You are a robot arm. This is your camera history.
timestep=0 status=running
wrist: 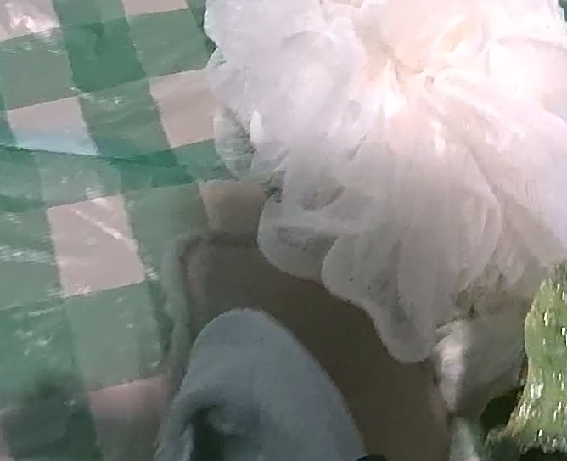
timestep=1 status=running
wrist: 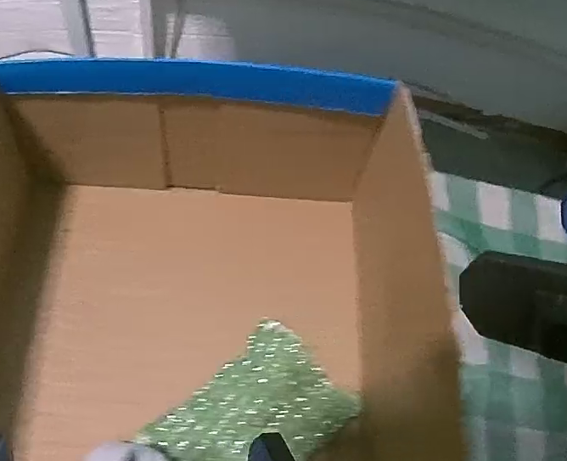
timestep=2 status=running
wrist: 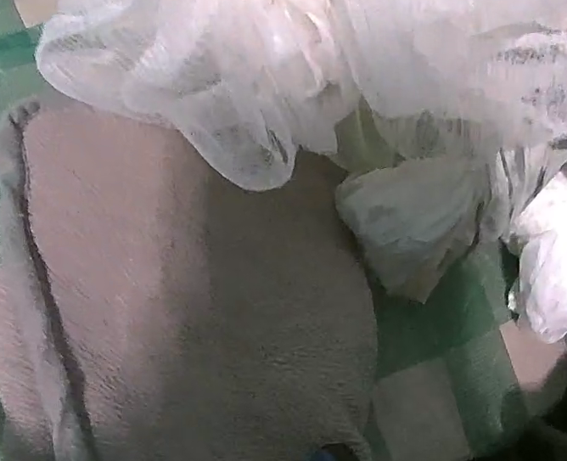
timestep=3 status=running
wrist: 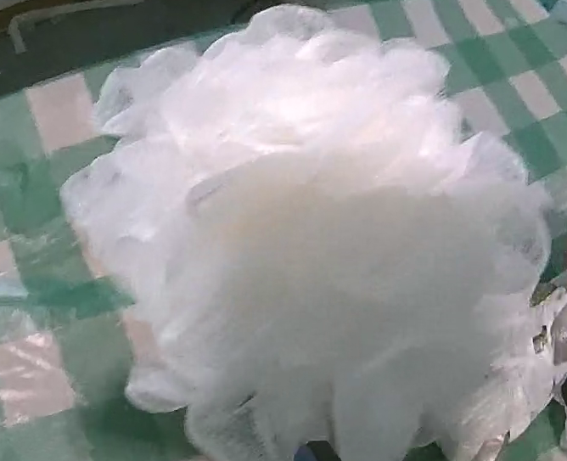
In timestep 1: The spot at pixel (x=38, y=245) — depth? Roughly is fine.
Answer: In camera coordinates, the spot at pixel (x=38, y=245) has a depth of 12 in.
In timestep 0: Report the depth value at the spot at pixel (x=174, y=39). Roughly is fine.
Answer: From the look of it, the spot at pixel (x=174, y=39) is 8 in from the camera.
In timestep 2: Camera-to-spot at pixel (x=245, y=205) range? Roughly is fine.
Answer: The camera is separated from the spot at pixel (x=245, y=205) by 6 in.
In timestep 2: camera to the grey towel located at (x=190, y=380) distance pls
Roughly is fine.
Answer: The distance between the lens and the grey towel located at (x=190, y=380) is 5 in.
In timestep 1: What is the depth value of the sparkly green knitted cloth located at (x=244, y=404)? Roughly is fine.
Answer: From where the picture was taken, the sparkly green knitted cloth located at (x=244, y=404) is about 10 in away.
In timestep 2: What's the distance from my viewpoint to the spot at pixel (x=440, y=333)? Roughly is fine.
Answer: The z-distance from the camera to the spot at pixel (x=440, y=333) is 7 in.
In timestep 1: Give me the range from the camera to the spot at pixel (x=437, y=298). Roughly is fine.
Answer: The spot at pixel (x=437, y=298) appears at a camera distance of 8 in.
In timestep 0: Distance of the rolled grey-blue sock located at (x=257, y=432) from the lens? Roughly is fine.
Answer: From the look of it, the rolled grey-blue sock located at (x=257, y=432) is 5 in from the camera.
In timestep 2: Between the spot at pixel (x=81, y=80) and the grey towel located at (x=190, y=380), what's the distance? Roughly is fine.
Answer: From the spot at pixel (x=81, y=80) to the grey towel located at (x=190, y=380) it is 3 in.
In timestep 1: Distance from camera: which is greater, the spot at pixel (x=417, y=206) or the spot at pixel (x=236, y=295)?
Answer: As for the spot at pixel (x=417, y=206) and the spot at pixel (x=236, y=295), the farther away is the spot at pixel (x=236, y=295).
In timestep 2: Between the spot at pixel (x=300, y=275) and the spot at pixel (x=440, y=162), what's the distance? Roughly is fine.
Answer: The direct distance between the spot at pixel (x=300, y=275) and the spot at pixel (x=440, y=162) works out to 2 in.
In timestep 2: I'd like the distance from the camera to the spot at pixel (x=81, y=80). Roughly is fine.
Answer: The estimated depth of the spot at pixel (x=81, y=80) from the camera is 4 in.
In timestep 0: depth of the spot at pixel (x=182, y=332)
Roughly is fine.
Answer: Along the camera's viewing axis, the spot at pixel (x=182, y=332) is 7 in out.
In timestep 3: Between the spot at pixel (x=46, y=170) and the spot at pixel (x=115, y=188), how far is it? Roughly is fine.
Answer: The spot at pixel (x=115, y=188) and the spot at pixel (x=46, y=170) are 4 in apart.
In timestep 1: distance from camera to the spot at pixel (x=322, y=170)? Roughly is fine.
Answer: The depth of the spot at pixel (x=322, y=170) is 13 in.
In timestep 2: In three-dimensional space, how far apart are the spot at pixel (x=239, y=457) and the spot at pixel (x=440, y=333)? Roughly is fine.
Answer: The 3D distance between the spot at pixel (x=239, y=457) and the spot at pixel (x=440, y=333) comes to 3 in.
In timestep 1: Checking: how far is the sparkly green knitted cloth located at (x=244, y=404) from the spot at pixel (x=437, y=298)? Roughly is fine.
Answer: The Euclidean distance from the sparkly green knitted cloth located at (x=244, y=404) to the spot at pixel (x=437, y=298) measures 5 in.
